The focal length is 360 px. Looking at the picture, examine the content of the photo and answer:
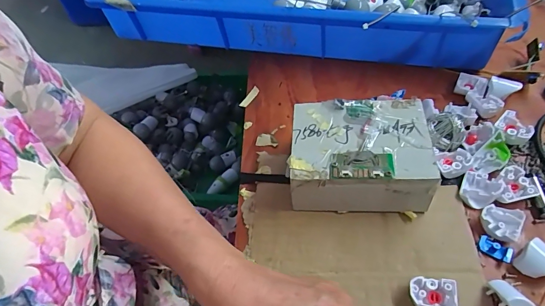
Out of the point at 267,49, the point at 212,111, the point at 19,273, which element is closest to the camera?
the point at 19,273

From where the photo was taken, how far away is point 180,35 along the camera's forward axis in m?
0.511

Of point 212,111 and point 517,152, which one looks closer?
point 517,152

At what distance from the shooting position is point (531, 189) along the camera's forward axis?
0.324 m

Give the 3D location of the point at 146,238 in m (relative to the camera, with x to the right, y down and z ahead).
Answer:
(-0.093, 0.063, 0.263)

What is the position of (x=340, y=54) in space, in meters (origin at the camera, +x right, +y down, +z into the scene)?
(0.090, -0.130, 0.469)

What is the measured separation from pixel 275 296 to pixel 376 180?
13.1cm

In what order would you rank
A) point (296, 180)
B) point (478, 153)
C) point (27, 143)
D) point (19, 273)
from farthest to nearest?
point (478, 153) > point (296, 180) > point (27, 143) > point (19, 273)

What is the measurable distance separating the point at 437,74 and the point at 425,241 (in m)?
0.232

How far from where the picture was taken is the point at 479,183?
1.124 ft

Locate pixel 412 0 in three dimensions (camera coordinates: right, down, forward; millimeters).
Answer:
(203, -222, 516)

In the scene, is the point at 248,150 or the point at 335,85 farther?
the point at 335,85

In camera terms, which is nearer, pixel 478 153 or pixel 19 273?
pixel 19 273

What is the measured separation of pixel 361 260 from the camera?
0.306 meters

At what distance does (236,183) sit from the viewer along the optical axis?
0.756 meters

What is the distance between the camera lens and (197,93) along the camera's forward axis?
35.03 inches

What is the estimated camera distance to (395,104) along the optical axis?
1.133 feet

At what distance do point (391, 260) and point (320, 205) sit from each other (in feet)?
0.248

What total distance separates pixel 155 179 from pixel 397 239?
215 millimetres

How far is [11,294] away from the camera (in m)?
0.146

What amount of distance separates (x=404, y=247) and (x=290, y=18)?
0.938 feet

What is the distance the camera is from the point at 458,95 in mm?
417
